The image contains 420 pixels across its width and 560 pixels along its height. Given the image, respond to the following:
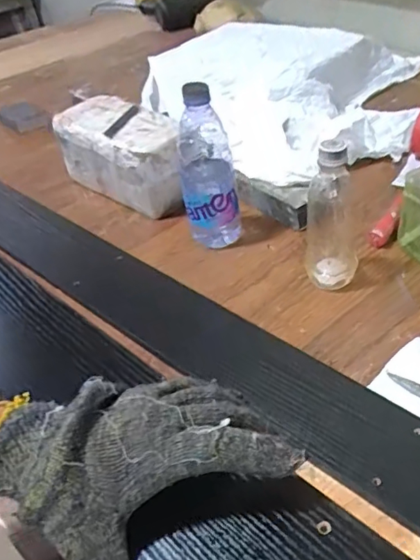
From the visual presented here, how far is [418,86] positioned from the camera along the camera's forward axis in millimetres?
1160

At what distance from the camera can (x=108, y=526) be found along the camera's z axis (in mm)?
245

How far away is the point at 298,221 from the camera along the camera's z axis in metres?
0.75

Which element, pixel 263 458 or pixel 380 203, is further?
pixel 380 203

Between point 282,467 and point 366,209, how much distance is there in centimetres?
61.3

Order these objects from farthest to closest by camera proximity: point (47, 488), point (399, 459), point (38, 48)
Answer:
point (38, 48), point (399, 459), point (47, 488)

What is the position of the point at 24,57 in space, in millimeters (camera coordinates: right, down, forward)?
(-494, -580, 1638)

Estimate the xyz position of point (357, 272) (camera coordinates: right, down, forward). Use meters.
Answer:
(0.192, -0.004, 0.659)

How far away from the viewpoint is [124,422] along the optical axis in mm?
267

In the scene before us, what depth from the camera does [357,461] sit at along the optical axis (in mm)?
429

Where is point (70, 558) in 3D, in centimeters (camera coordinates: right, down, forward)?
(-7.0, 14.0, 24.4)

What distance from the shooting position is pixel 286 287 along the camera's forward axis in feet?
2.15

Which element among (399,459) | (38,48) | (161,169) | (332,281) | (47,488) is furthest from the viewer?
(38,48)

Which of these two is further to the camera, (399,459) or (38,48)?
(38,48)

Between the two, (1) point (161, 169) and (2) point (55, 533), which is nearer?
(2) point (55, 533)

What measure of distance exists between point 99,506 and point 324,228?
0.48 meters

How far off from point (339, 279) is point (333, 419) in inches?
8.78

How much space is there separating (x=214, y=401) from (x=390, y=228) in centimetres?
50.1

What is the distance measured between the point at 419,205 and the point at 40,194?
644mm

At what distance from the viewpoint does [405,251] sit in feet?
2.29

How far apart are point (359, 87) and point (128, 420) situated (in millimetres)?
1070

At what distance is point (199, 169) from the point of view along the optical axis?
27.59 inches

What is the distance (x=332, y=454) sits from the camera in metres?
0.44
